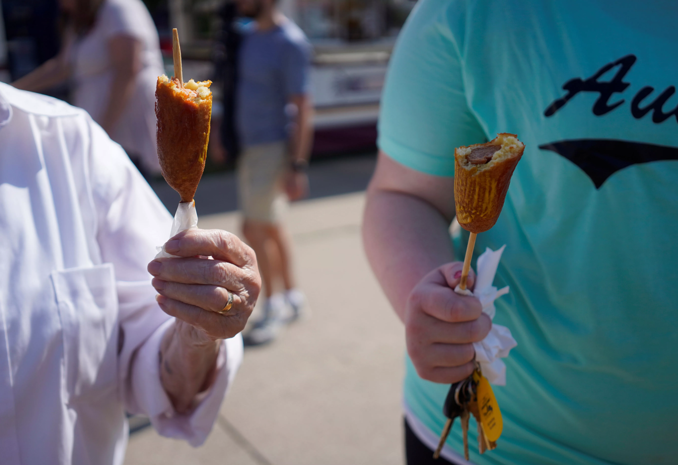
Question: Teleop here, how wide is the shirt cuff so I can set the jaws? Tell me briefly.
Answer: About 9.5 centimetres, judging by the image.

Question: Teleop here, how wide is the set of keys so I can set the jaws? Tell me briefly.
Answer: About 4.8 centimetres, judging by the image.

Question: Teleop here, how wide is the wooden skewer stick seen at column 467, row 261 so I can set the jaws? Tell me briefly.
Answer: About 0.5 centimetres, judging by the image.

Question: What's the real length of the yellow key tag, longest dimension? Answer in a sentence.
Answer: I'd put the yellow key tag at 5.9 centimetres.

